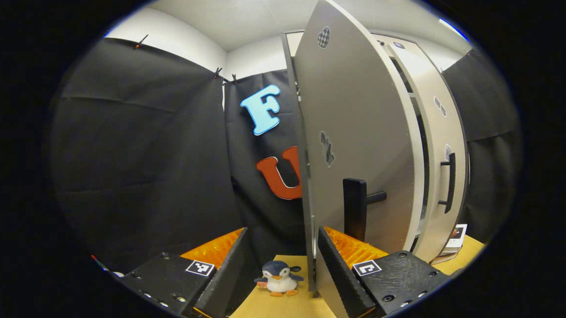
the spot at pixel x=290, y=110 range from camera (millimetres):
942
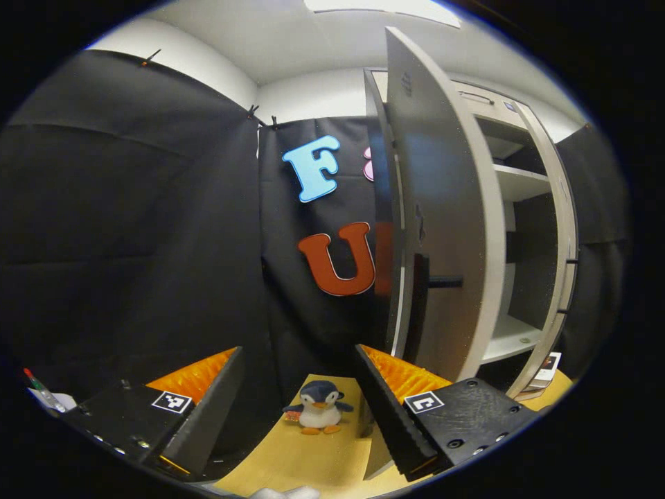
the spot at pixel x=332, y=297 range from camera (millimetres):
981
